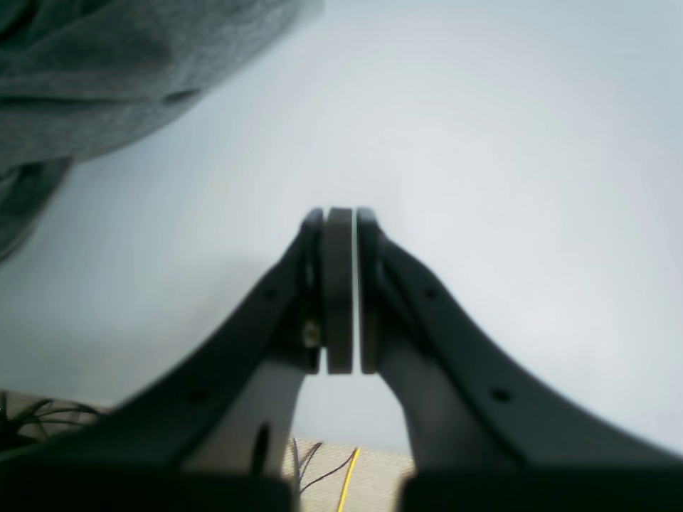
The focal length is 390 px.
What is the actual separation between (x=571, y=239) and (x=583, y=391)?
0.074 m

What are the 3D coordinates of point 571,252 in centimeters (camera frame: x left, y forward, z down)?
(-11.8, 19.5, -0.2)

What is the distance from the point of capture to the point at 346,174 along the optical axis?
0.688 feet

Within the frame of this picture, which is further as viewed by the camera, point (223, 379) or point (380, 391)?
point (380, 391)

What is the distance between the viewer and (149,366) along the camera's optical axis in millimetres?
190

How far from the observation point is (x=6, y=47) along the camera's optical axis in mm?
215

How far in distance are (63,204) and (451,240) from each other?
8.17 inches

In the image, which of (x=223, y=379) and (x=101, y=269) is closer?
(x=223, y=379)

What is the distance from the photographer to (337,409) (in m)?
0.182

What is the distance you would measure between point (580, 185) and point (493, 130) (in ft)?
0.179

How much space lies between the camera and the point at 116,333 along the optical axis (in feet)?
0.640

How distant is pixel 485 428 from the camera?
52 millimetres

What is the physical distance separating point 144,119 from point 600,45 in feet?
0.850

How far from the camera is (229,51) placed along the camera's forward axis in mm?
202

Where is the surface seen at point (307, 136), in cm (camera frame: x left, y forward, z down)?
(1.8, 21.6, -6.6)

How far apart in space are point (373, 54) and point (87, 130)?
0.512 feet

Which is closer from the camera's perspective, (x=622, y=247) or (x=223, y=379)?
(x=223, y=379)

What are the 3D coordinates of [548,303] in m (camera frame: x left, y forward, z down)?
(-0.102, 0.190, 0.023)

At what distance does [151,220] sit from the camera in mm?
209

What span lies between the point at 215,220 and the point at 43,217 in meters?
0.094

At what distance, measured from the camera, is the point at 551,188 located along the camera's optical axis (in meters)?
0.203
